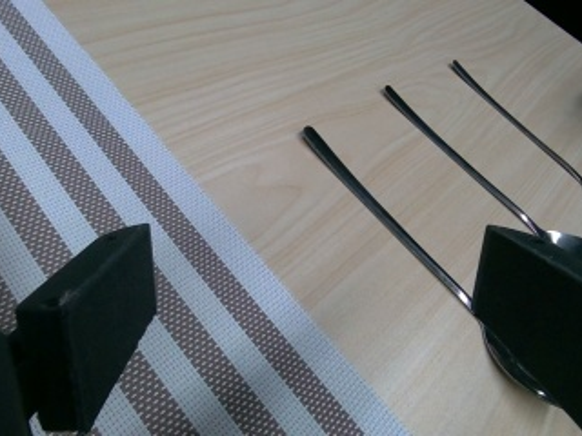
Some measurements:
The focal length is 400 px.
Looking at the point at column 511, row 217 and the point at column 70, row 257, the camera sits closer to the point at column 70, row 257.
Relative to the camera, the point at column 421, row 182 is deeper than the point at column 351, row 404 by 8.3cm.
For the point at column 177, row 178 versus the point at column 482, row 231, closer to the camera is the point at column 177, row 178.
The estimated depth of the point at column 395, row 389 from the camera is 16.0cm.
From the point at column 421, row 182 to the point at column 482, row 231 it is 4.5cm.
